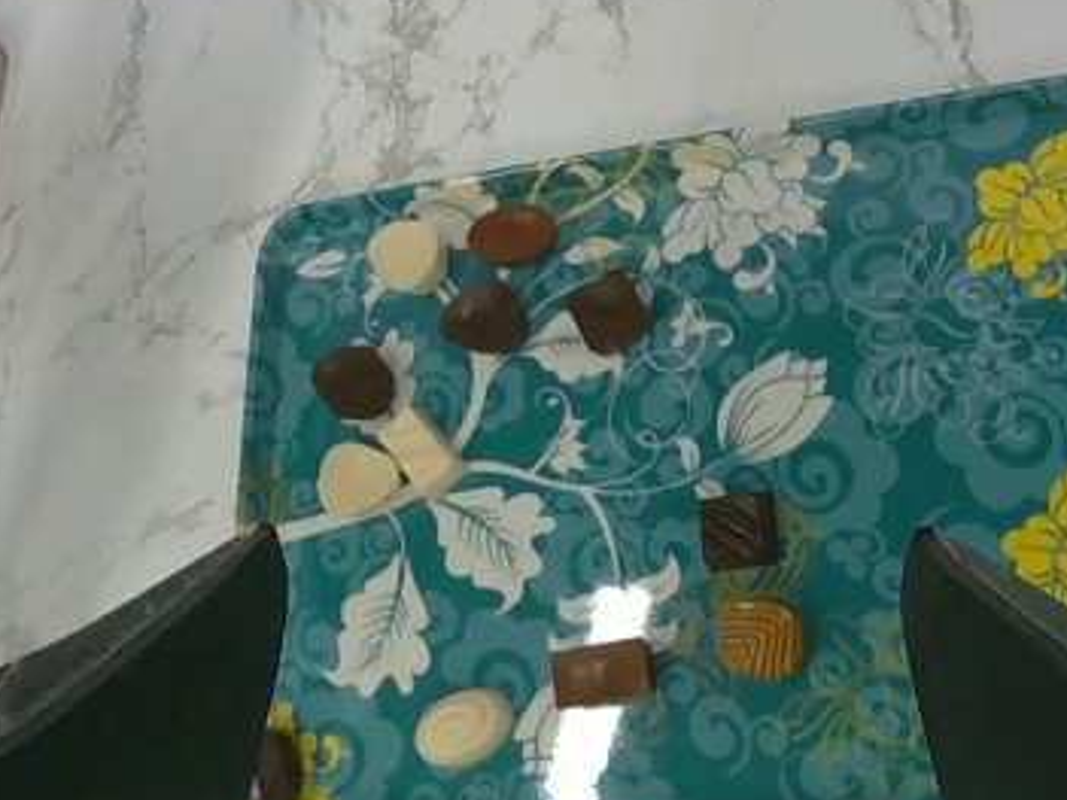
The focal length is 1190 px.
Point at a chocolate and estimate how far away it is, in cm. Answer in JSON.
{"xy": [612, 311], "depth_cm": 45.7}
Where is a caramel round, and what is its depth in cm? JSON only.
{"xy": [518, 235], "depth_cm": 48.2}
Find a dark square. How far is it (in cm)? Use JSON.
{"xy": [740, 518], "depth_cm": 42.3}
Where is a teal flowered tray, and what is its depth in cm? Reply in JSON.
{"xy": [934, 311], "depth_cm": 43.6}
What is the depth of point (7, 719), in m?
0.088
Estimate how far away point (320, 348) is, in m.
0.518
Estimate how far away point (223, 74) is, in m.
0.587
